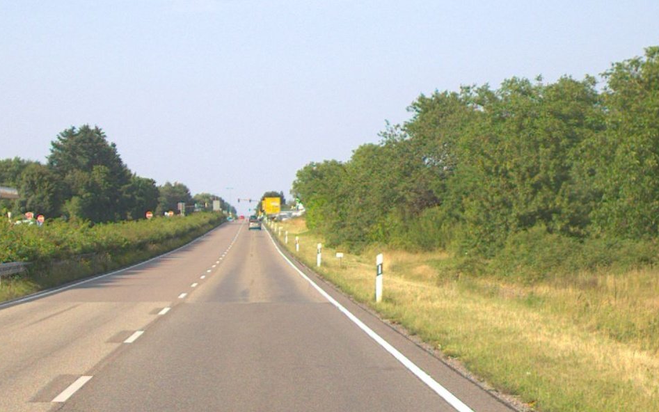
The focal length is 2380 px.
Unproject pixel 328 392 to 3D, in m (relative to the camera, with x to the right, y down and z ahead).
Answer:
(-0.01, 1.73, 22.26)

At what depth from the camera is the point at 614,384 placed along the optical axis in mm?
24167

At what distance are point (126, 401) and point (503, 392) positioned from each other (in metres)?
3.78

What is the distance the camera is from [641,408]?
68.4 ft

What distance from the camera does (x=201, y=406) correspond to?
20.2 m

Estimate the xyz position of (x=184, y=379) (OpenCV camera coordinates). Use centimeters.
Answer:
(-148, 175, 2413)

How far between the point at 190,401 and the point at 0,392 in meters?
2.09

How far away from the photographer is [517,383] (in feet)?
78.7

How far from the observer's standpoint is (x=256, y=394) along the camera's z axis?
21.8 meters

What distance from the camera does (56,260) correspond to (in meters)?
67.9

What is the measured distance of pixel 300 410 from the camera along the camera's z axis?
19901 mm

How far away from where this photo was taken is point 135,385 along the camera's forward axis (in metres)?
23.2

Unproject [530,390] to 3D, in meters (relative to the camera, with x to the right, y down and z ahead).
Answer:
(1.98, 1.80, 23.48)

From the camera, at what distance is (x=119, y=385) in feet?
76.0
